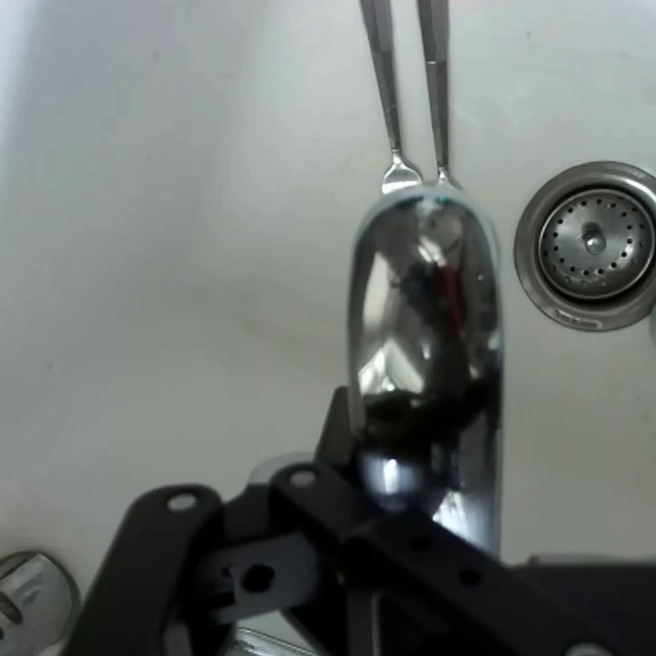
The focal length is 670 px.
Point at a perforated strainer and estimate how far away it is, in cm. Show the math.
Location: (598, 238)
Endpoints: (538, 244), (655, 244)
Span in pixels = 655 - 538 = 117 px
Actual span ≈ 7.9 cm
Depth = focal length * actual span / span in pixels = 670 * 7.9 / 117 = 45.2 cm
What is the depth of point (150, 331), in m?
0.446
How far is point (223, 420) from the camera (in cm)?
46.3
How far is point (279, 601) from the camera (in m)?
0.115
